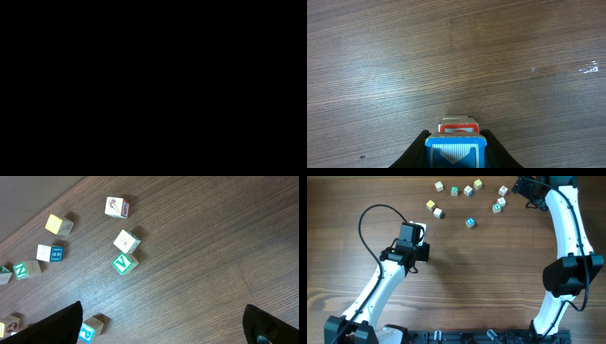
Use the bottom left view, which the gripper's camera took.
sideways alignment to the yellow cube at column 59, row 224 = left 19.2cm
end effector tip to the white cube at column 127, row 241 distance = 20.0cm
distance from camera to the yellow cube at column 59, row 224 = 30.5cm
